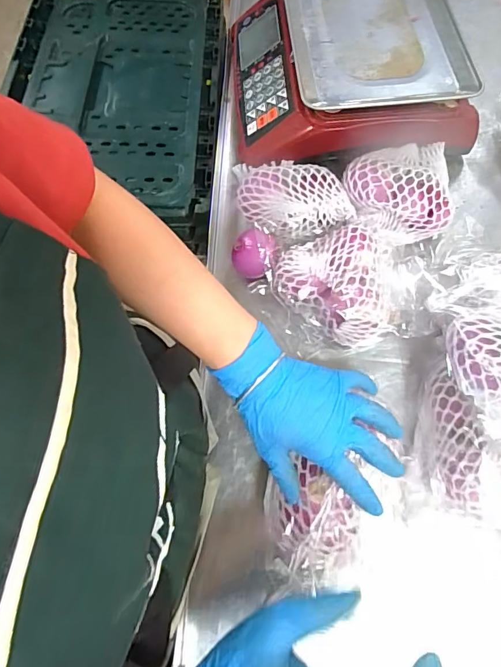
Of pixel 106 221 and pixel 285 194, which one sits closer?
pixel 106 221

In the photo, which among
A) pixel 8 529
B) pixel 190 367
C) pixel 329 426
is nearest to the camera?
pixel 8 529

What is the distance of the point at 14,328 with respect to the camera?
225 millimetres

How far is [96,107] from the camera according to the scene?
2.698ft

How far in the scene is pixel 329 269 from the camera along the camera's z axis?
1.635 ft

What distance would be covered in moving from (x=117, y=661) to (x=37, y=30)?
1076mm

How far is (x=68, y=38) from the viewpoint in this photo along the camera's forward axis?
0.89 m

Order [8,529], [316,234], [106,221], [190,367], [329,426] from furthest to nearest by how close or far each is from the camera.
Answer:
[316,234], [190,367], [329,426], [106,221], [8,529]

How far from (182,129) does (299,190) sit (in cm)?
38.7

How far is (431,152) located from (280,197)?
0.22m

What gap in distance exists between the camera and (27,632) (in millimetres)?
228

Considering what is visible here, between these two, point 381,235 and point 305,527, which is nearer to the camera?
point 305,527

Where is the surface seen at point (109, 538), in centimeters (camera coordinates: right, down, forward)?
(-6.2, 8.9, 25.5)

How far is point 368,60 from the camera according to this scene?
0.51 m

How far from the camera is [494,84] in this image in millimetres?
616

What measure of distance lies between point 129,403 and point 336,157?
45.5cm

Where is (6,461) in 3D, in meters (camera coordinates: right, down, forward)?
(-0.096, 0.045, 0.218)

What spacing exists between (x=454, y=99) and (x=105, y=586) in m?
0.57

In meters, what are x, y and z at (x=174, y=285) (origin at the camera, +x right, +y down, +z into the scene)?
(-0.061, -0.047, 0.391)

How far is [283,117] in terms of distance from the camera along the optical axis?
0.55 m

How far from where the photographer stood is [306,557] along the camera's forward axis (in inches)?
17.64

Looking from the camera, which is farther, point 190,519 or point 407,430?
point 407,430

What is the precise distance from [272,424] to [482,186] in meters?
0.46
